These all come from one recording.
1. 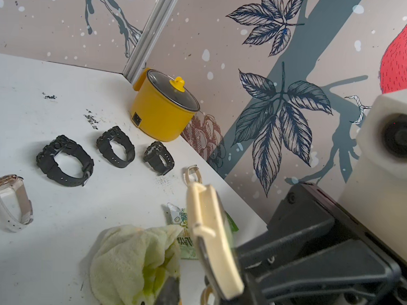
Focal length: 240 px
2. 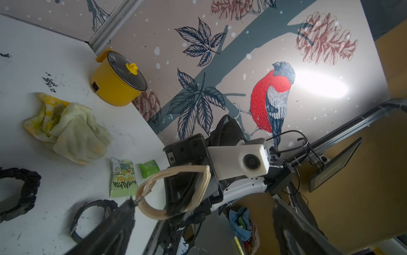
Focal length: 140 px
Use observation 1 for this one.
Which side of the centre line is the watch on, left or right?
left
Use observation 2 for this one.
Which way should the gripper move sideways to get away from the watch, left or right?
right
